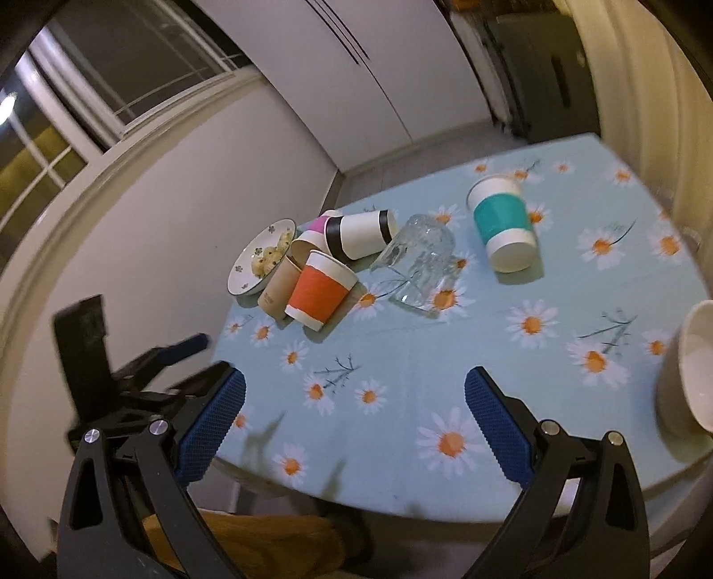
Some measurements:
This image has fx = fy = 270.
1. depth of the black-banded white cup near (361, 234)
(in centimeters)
It's about 37 cm away.
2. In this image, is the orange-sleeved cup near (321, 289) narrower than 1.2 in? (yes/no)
No.
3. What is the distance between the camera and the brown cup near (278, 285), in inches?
Its depth is about 16 in.
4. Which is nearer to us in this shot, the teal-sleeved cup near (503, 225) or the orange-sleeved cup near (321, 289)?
Should be the teal-sleeved cup.
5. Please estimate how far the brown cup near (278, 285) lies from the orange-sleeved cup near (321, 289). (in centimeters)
I get 9 cm.
